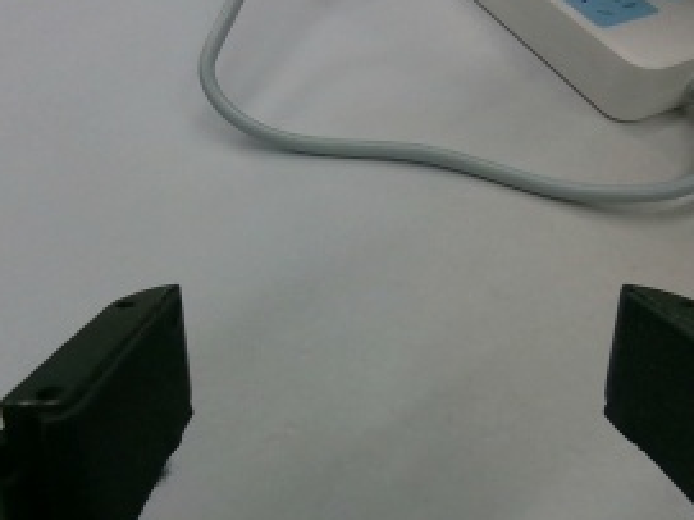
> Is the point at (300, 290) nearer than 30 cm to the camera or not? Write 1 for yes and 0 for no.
1
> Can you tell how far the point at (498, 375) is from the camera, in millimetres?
178 mm.
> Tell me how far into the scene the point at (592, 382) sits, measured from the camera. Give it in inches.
6.9 in.
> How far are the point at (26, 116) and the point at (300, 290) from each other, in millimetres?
171 mm.
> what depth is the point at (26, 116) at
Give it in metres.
0.268 m.
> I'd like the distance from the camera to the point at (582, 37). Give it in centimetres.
24.8 cm.
